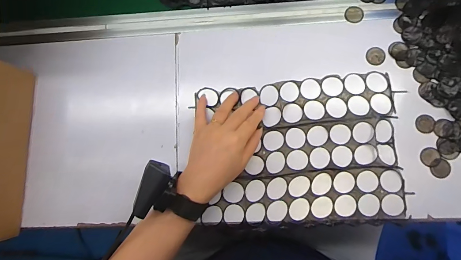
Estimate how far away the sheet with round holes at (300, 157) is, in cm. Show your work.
Edges: (197, 92), (407, 91)
Actual size ≈ 30.9 cm
Size in pixels = √((407 - 197)² + (92 - 91)²) = 210 px
Focal length ≈ 300 px
Distance = focal length · actual size / size in pixels = 300 · 30.9 / 210 = 44.1 cm
